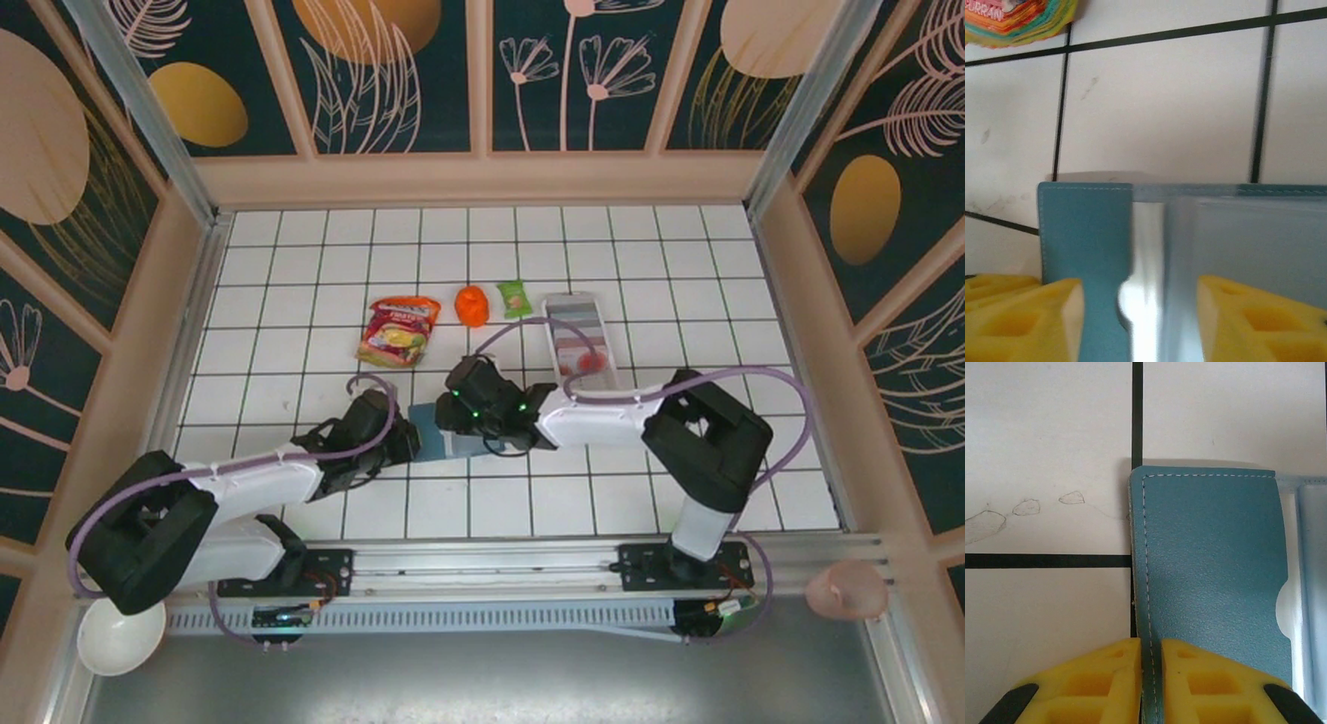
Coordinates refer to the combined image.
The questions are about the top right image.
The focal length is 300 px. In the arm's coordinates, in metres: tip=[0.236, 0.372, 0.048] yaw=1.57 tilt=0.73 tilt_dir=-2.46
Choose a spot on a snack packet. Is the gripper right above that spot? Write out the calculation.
Snack packet: at (989, 19)
Going straight down, the gripper lands at: (1181, 271)
Gap right in the image ≈ -0.077 m
Gap up in the image ≈ 0.118 m
Image right, in the arm's axes = (cos(yaw), sin(yaw)) = (cos(1.57), sin(1.57)) = (0.001, 1.000)
Image up, in the arm's axes = (-sin(yaw), cos(yaw)) = (-1.000, 0.001)
Move = gap right × image right + gap up × image up = -0.077 × (0.001, 1.000) + 0.118 × (-1.000, 0.001) = (-0.118, -0.077) m
Target = tip + move = (0.236, 0.372) + (-0.118, -0.077) = (0.118, 0.295) m
Distance to move = √((-0.118)² + (-0.077)²) = 0.141 m
Lined up (within 0.02 m)? 0.141 ≥ 0.02, so no
